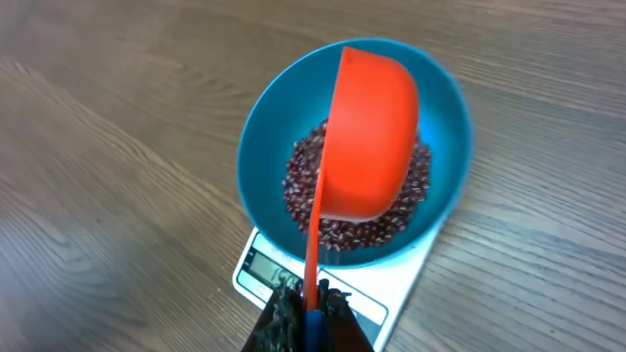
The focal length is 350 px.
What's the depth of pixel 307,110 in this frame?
309 mm
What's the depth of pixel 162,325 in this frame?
373 mm
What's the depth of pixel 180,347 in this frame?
357 mm
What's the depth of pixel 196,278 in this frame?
374 mm
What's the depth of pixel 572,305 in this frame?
247 mm
